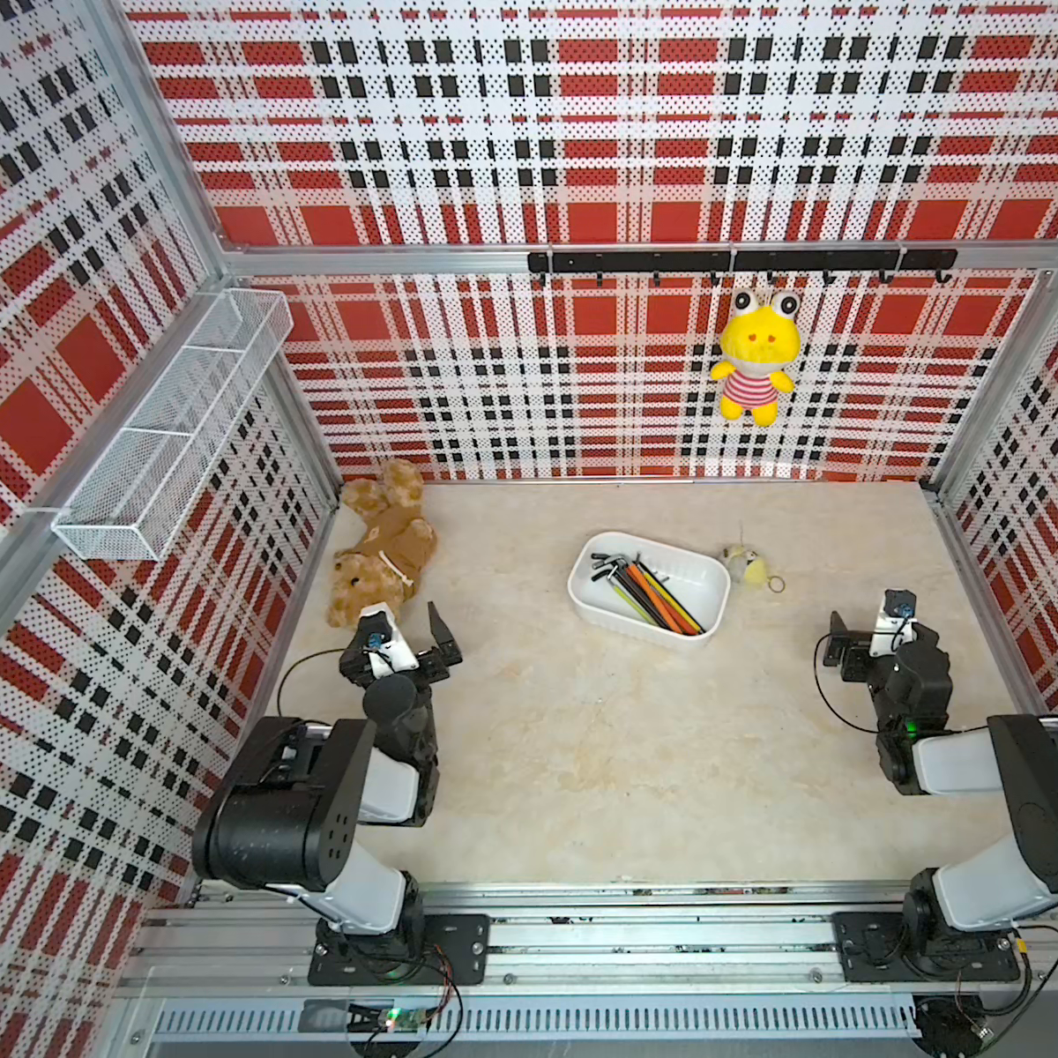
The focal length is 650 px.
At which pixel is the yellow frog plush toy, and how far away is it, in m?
(759, 338), 0.930 m
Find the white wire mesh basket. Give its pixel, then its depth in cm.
(129, 508), 69.5 cm
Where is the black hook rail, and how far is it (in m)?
(713, 262), 0.900 m
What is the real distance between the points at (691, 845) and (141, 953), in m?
0.670
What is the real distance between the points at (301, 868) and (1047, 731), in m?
0.588
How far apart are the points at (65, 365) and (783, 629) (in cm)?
97.6
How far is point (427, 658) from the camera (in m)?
0.803
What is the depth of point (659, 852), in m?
0.825
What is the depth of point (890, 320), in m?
1.028
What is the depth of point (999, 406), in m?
1.089
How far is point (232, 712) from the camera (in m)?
0.958
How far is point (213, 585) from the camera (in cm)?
92.4
